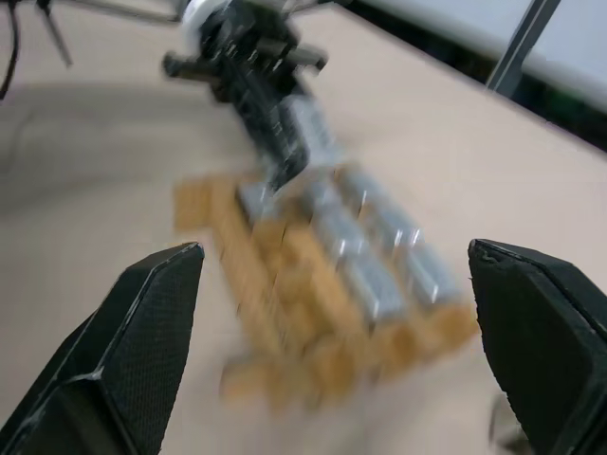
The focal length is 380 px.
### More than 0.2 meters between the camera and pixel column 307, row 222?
Yes

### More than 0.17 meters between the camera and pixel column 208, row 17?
Yes

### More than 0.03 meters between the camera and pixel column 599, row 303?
Yes

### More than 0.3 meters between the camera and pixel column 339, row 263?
No

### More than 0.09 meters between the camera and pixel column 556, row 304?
No

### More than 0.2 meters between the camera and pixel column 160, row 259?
No

